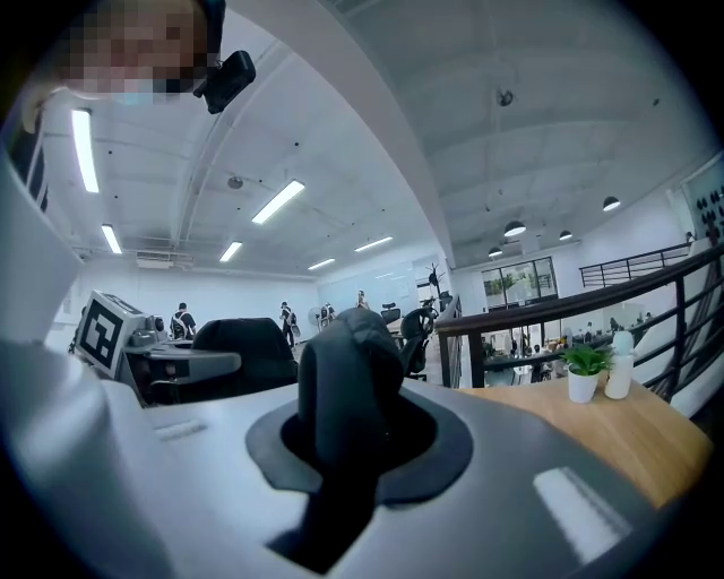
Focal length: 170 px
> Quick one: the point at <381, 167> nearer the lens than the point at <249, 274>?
yep
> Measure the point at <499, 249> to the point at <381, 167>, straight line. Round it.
5.7 m
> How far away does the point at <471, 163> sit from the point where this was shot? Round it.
2.8 m
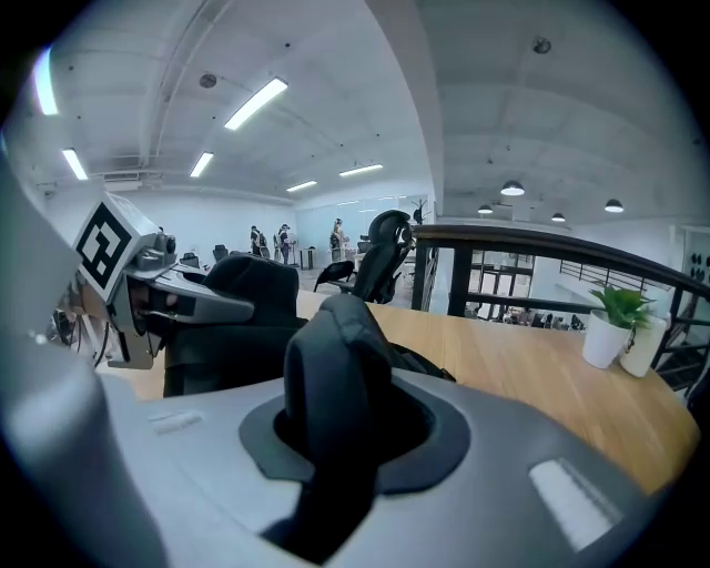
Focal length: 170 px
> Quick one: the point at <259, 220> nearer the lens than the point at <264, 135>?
nope
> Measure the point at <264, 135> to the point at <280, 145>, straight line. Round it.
0.6 m
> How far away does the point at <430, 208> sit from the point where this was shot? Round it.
4.5 m
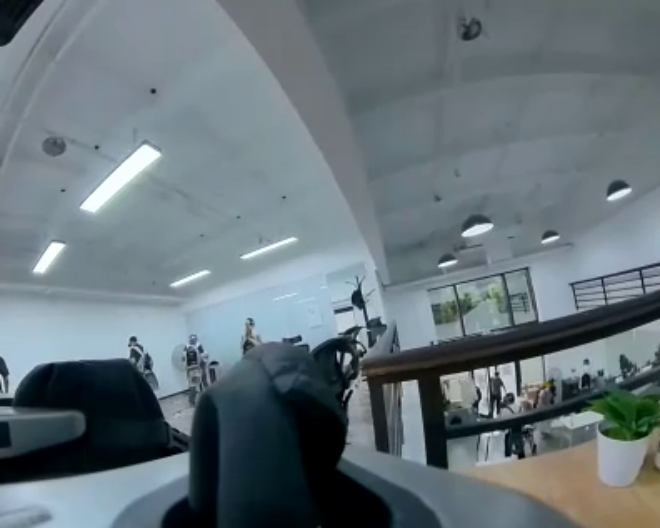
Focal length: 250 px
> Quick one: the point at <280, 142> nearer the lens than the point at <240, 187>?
yep
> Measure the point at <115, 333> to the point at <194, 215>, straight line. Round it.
3.4 m
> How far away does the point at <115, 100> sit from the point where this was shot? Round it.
1.9 m
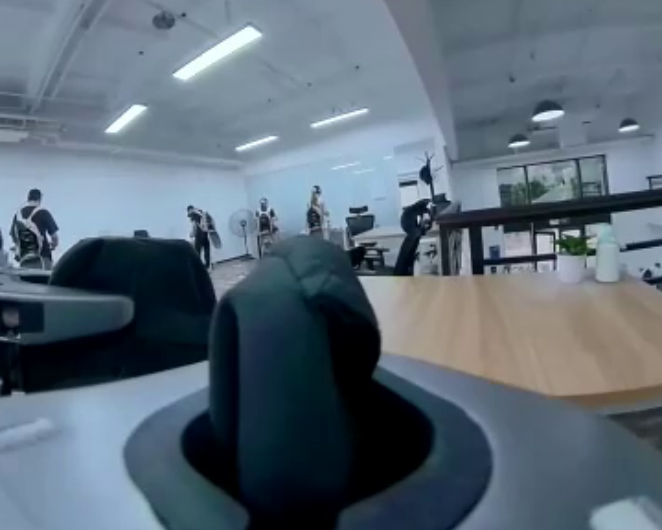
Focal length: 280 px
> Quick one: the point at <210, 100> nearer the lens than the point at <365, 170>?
yep
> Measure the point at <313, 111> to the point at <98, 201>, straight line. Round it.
5.1 m
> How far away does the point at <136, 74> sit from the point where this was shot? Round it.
3.2 m
